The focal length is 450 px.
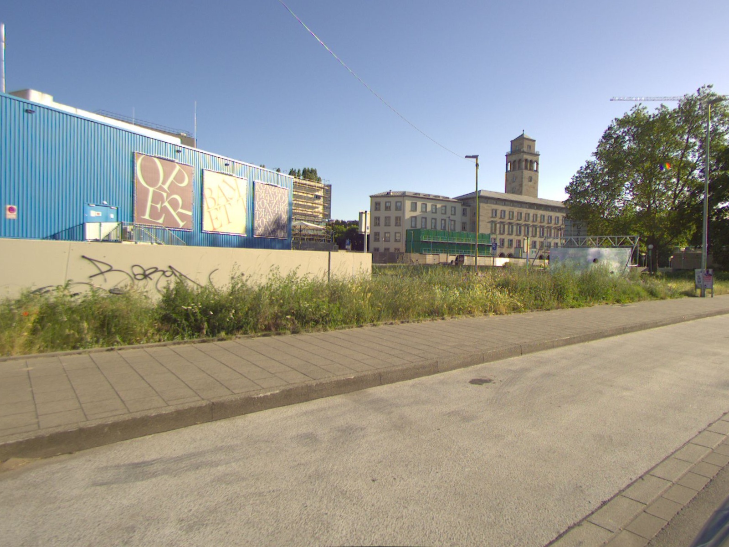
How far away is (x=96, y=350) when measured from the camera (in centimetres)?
575

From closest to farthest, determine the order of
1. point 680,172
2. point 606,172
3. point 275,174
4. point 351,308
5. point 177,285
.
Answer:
point 177,285 → point 351,308 → point 275,174 → point 680,172 → point 606,172

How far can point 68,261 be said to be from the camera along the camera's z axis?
737cm

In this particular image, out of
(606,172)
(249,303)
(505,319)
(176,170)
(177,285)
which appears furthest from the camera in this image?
(606,172)

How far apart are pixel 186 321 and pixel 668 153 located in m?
59.2

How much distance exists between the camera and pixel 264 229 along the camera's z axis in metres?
38.7

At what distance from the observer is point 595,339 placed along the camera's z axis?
28.0 ft

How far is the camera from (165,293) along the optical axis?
22.8ft

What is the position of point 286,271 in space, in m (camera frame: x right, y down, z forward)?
(-1.70, -0.04, 10.02)

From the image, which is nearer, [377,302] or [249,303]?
[249,303]

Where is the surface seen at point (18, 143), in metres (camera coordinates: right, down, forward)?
(-17.04, -6.16, 22.87)

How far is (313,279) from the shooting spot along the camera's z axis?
10.3 m

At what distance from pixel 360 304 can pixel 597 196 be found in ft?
204

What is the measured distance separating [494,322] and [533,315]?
191cm

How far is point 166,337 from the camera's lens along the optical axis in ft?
22.3

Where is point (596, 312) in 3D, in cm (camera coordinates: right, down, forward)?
(603, 98, 1155)

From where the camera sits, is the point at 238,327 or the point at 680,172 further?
the point at 680,172

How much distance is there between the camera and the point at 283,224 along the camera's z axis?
4084cm

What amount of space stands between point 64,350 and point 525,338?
22.2 ft

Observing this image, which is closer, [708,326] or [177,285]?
[177,285]

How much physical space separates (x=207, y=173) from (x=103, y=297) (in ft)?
92.5

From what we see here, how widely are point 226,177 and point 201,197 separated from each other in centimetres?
287

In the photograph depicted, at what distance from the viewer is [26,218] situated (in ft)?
76.5
